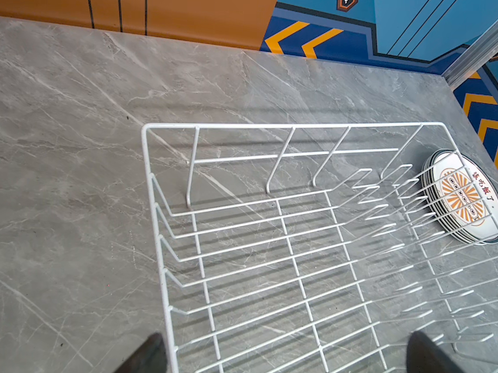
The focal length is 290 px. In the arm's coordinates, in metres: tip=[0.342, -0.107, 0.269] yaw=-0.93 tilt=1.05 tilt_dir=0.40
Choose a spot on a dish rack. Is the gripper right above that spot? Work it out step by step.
Dish rack: pixel (308, 259)
Spot straight below the gripper: (187, 365)
Error right in the picture: about 0.140 m
Error up in the picture: about 0.116 m
Picture right, in the arm's axes = (cos(yaw), sin(yaw)) = (cos(-0.93), sin(-0.93)) = (0.598, -0.802)
Picture up, in the arm's axes = (-sin(yaw), cos(yaw)) = (0.802, 0.598)
Move = error right * picture right + error up * picture up = 0.140 * (0.598, -0.802) + 0.116 * (0.802, 0.598) = (0.177, -0.043) m
New position = tip + move = (0.342, -0.107) + (0.177, -0.043) = (0.519, -0.150) m
Distance to move = sqrt(0.177^2 + (-0.043)^2) = 0.182 m
Lined up (within 0.02 m)? 0.182 >= 0.02, so no
